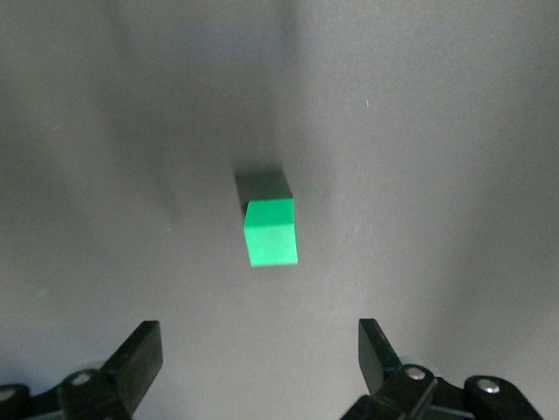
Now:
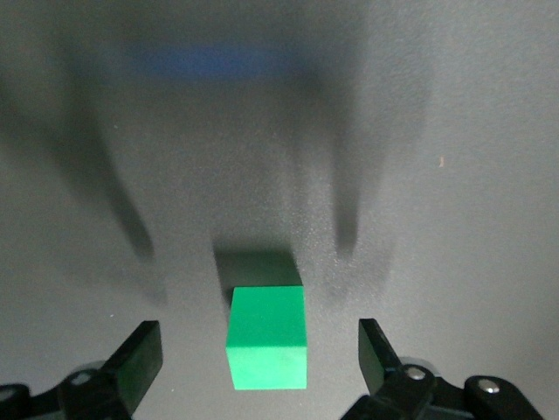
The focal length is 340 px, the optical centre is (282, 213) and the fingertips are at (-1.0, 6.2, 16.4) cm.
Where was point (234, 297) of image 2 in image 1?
[248, 205]
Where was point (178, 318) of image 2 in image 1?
[210, 226]
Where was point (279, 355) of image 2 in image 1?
[278, 233]
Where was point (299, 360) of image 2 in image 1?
[290, 237]
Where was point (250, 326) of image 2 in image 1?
[258, 218]
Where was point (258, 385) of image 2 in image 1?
[266, 260]
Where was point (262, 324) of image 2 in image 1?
[267, 216]
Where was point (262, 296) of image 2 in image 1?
[266, 204]
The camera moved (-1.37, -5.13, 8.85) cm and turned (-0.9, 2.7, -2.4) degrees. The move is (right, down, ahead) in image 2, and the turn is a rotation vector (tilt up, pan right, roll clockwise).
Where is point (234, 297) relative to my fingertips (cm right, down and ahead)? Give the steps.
In image 1: (248, 205)
Lens distortion: small
Without the rotation = (248, 205) rotated by (0.9, -2.7, 2.4) degrees = (232, 198)
Disparity in y = 198 − 297 = -99 px
Pixels from centre = 198 − 213 = -15 px
Depth = (focal length × move down − pixels from centre × move ahead) ÷ disparity = (340 × (-5.13) − (-15) × 8.85) ÷ (-99) = (-1744.2 − (-132.75)) ÷ (-99) = -1611.45 ÷ (-99) = 16.3 cm
Right of the camera = (x − centre x) × depth ÷ focal length = (234 − 282) × 16.3 ÷ 340 = -2.3 cm
Down from the camera = (y − centre y) × depth ÷ focal length = (297 − 213) × 16.3 ÷ 340 = 4.0 cm
From the fingertips = (right, down, depth) − fingertips = (-2.3, 4.0, 16.3) − (-1.0, 6.2, 16.4) = (-1.3, -2.2, -0.1) cm
Between the fingers? no
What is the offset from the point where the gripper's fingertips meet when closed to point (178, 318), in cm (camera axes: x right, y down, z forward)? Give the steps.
In image 1: (210, 226)
Lens distortion: small
Without the rotation = (210, 226) rotated by (0.9, -2.7, 2.4) degrees = (193, 217)
Disparity in y = 217 − 318 = -101 px
Pixels from centre = 217 − 213 = 4 px
Depth = (focal length × move down − pixels from centre × move ahead) ÷ disparity = (340 × (-5.13) − 4 × 8.85) ÷ (-101) = (-1744.2 − 35.4) ÷ (-101) = -1779.6 ÷ (-101) = 17.6 cm
Right of the camera = (x − centre x) × depth ÷ focal length = (178 − 282) × 17.6 ÷ 340 = -5.4 cm
Down from the camera = (y − centre y) × depth ÷ focal length = (318 − 213) × 17.6 ÷ 340 = 5.4 cm
From the fingertips = (right, down, depth) − fingertips = (-5.4, 5.4, 17.6) − (-1.0, 6.2, 16.4) = (-4.4, -0.8, 1.2) cm
Between the fingers? maybe
